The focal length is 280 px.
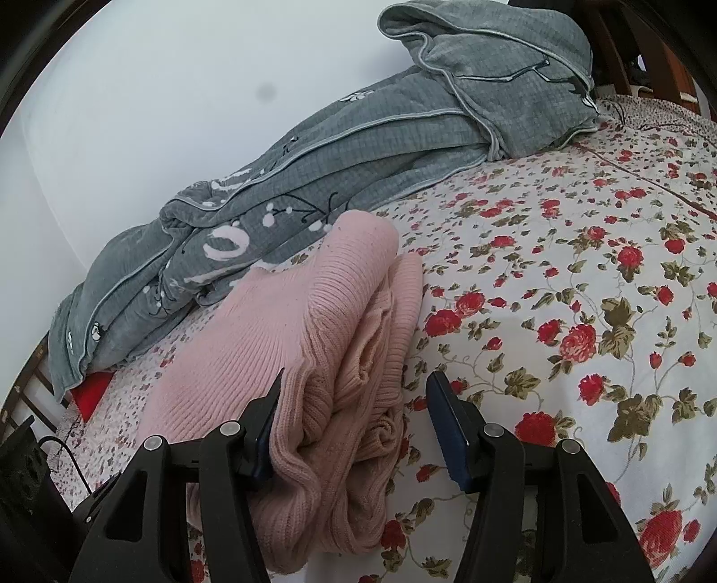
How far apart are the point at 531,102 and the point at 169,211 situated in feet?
2.21

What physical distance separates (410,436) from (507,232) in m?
0.18

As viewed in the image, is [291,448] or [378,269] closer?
[291,448]

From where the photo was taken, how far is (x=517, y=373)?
106 mm

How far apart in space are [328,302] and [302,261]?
0.29 meters

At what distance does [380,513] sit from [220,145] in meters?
0.87

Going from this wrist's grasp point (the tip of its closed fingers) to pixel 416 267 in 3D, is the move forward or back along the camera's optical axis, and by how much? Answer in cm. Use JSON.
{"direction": "forward", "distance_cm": 6.4}

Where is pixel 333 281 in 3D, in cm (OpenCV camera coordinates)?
(-1.5, -1.2, 13.4)

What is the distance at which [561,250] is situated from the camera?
5.91 inches

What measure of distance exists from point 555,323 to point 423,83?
41.5 cm

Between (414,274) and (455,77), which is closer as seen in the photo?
(414,274)

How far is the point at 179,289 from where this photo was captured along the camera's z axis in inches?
18.39

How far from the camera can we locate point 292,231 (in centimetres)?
42.4

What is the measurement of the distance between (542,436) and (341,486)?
3.02 inches

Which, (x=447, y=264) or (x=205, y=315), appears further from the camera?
(x=205, y=315)

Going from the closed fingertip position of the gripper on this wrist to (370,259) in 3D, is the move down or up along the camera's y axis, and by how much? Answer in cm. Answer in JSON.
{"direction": "up", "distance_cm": 6.2}

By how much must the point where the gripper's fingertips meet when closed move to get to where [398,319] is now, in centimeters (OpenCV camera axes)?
(1.8, -2.9, 2.3)

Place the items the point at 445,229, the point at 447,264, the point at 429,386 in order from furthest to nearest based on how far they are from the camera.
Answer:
the point at 445,229
the point at 447,264
the point at 429,386

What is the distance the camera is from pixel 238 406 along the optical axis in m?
0.11

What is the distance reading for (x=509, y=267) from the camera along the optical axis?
0.17 meters

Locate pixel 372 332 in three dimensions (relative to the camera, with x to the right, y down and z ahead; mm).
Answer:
(4, 13, 131)

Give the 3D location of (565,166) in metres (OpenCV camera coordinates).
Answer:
(0.249, -0.171, 0.239)

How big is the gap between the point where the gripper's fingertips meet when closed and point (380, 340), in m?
0.02

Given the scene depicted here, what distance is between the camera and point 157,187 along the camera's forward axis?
2.151 feet

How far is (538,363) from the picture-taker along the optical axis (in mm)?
103

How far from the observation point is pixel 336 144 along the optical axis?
0.35 metres

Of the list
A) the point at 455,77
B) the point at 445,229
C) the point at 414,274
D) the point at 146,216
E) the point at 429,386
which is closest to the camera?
the point at 429,386
